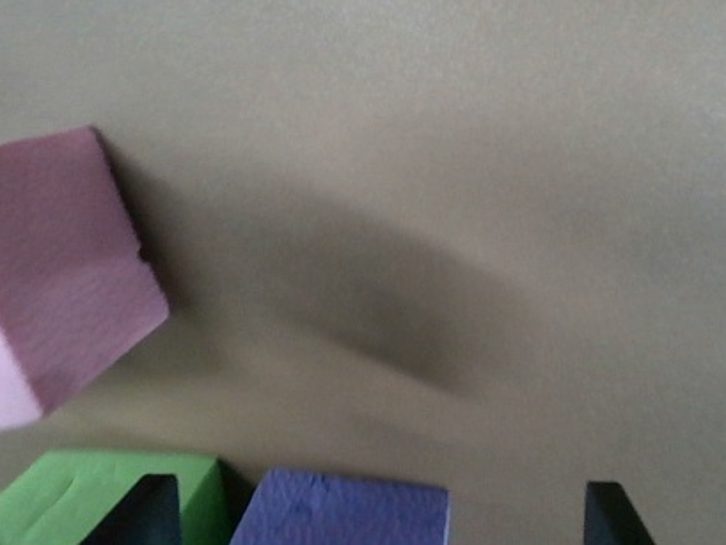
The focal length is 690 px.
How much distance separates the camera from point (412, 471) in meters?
0.22

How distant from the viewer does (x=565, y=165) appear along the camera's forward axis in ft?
0.58

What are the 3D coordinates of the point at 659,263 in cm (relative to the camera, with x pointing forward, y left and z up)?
(17.9, -8.0, 0.2)

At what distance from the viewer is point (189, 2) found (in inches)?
7.14

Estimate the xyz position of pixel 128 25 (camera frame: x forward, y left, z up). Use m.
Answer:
(0.186, 0.062, 0.066)

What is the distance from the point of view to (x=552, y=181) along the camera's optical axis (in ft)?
0.58

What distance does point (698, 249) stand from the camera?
0.18m

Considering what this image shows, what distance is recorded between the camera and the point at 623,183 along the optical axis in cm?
17.4

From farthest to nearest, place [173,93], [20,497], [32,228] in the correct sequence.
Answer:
1. [20,497]
2. [173,93]
3. [32,228]

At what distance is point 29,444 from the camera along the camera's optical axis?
241 mm

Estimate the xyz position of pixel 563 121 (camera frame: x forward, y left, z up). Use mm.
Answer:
(172, -52, 39)

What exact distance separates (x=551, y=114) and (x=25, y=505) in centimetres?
18.7

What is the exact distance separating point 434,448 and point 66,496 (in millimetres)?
110

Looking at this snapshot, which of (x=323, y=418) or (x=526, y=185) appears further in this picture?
(x=323, y=418)

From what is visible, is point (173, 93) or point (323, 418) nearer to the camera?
point (173, 93)

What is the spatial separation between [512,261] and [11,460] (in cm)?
18.2

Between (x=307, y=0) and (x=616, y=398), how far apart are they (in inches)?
5.46

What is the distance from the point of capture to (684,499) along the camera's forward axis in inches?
7.92

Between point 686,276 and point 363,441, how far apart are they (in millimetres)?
108

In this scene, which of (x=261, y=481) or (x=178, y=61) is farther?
(x=261, y=481)

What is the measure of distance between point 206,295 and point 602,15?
0.440 ft

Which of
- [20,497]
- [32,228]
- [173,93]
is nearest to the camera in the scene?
[32,228]

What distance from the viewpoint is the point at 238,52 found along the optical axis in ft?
0.60
